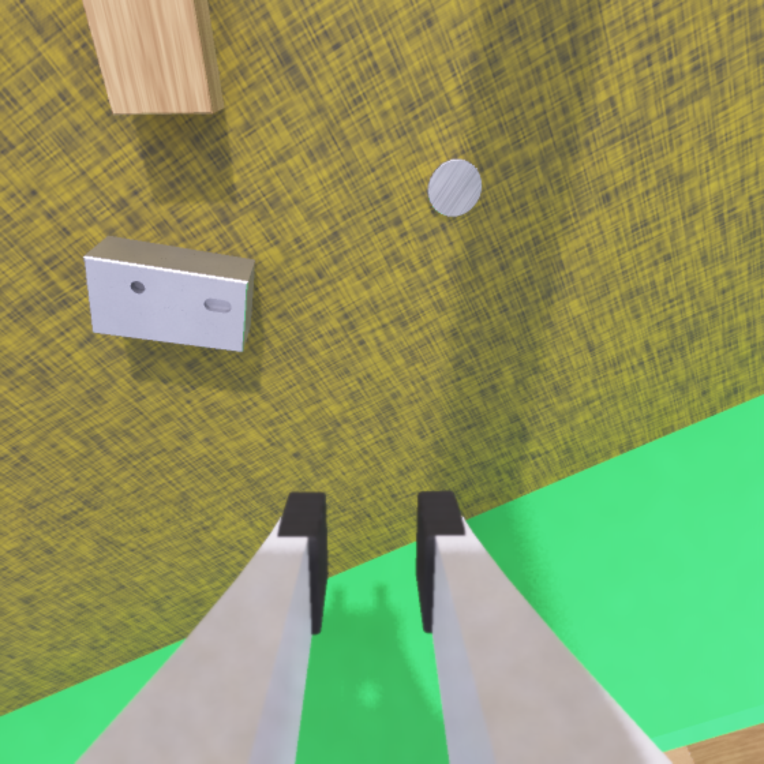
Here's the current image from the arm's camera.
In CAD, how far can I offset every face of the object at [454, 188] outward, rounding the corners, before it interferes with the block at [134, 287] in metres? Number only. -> 0.082
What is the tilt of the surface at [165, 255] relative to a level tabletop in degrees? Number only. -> 90
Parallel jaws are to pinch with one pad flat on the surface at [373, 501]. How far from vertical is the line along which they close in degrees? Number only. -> 0
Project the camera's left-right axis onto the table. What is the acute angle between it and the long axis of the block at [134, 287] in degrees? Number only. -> 12
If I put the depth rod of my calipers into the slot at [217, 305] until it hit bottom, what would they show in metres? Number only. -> 0.003
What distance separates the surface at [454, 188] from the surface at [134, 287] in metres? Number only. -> 0.140
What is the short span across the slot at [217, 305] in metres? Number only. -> 0.006
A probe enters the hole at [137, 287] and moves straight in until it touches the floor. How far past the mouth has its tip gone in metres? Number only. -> 0.004
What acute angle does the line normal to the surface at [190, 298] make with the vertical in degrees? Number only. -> 0
